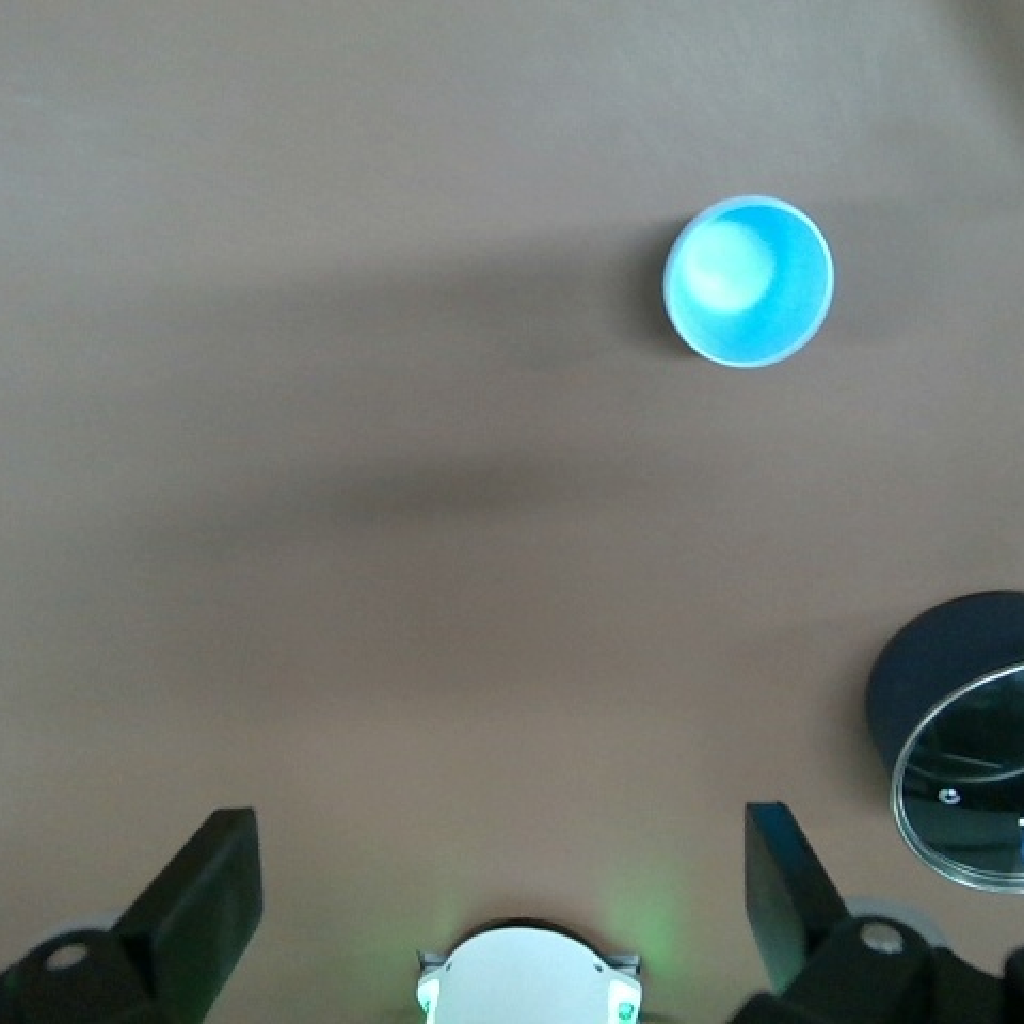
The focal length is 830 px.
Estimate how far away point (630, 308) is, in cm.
46.3
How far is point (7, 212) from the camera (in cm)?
46.5
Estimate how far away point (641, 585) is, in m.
0.53
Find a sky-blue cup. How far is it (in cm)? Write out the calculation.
Position in the image: (752, 267)
Opposite edges: (748, 197), (748, 368)
Size in pixels = 368 - 197 = 171 px
Actual size ~ 8.4 cm
Distance = focal length * actual size / size in pixels = 830 * 8.4 / 171 = 40.8 cm
